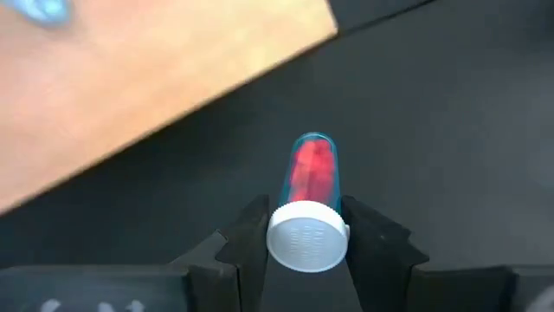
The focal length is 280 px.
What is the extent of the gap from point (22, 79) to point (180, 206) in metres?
0.121

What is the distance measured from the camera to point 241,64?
172 millimetres

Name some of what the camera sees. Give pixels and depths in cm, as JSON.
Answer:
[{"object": "red-filled bottle", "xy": [312, 173], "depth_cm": 10.4}]

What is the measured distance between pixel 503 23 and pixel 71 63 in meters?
0.400

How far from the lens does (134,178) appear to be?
201 millimetres

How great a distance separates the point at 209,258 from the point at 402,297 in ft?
0.142

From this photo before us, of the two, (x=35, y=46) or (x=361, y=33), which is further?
(x=361, y=33)

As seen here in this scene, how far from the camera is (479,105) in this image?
0.311 m

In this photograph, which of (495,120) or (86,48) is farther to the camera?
(495,120)

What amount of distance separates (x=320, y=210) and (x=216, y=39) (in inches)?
5.00

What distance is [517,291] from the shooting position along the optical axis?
3.6 cm

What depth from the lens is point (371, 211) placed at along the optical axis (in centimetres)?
9.0

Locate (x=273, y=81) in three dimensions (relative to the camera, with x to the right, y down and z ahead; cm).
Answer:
(-0.4, -6.2, 22.5)

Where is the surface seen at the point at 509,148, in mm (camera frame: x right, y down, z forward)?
(283, -12, 341)

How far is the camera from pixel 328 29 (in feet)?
0.616

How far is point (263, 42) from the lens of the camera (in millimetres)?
175

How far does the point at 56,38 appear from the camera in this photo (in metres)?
0.138

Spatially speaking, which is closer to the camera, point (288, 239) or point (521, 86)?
point (288, 239)
